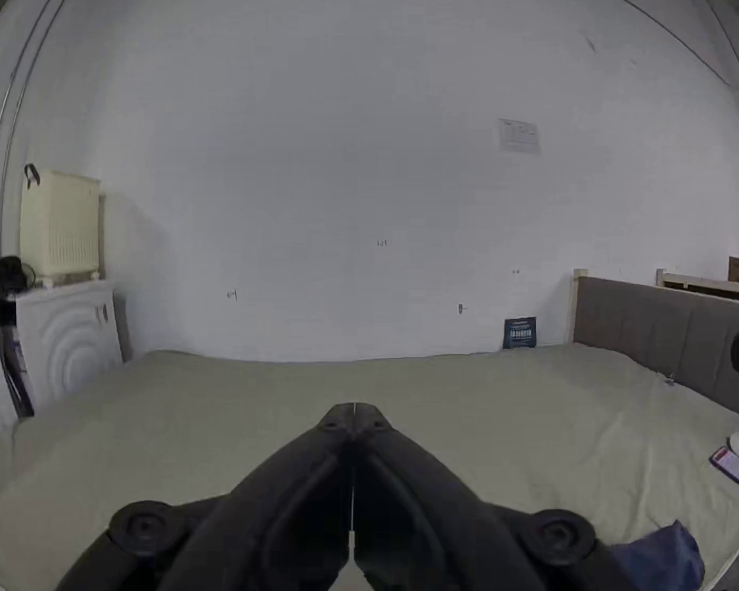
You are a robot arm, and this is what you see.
The range from the camera to the spot at pixel 478,416 is seventy-one centimetres.
The spot at pixel 224,455 and the spot at pixel 246,293 are seventy-seven centimetres apart.
The camera sees the spot at pixel 224,455 at a depth of fifty-three centimetres.
In this image, the depth of the spot at pixel 454,253 is roughly one hundred twenty-one centimetres.
From the spot at pixel 504,107 to the spot at pixel 103,235 it is two hundred eight centimetres.
The spot at pixel 103,235 is at a depth of one hundred eleven centimetres.
The spot at pixel 227,332 sits one hundred twenty-one centimetres from the camera.
